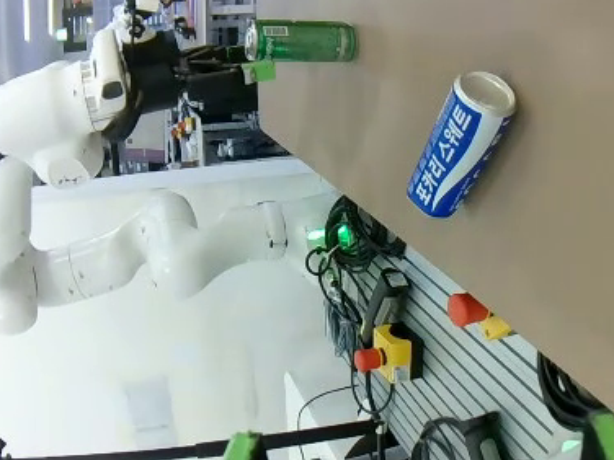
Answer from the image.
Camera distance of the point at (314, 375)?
1.42 metres
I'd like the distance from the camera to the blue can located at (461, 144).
0.45 metres
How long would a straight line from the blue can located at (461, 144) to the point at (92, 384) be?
2.20 metres
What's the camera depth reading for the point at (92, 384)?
2.28 metres
